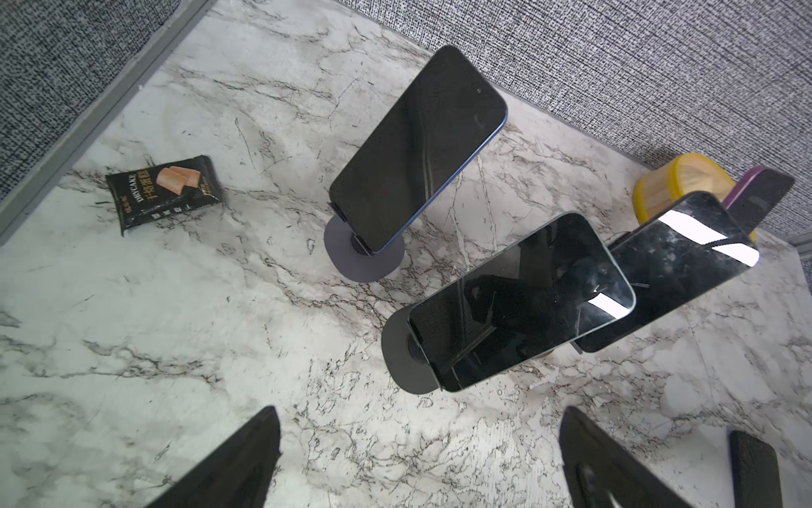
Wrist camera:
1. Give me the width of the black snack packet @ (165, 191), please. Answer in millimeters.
43 millimeters.
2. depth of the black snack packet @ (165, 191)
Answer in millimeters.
241 millimeters.
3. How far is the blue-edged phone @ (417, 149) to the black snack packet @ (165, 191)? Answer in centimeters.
21.7 centimeters.
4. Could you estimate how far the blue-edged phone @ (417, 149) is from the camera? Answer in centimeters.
21.3 centimeters.
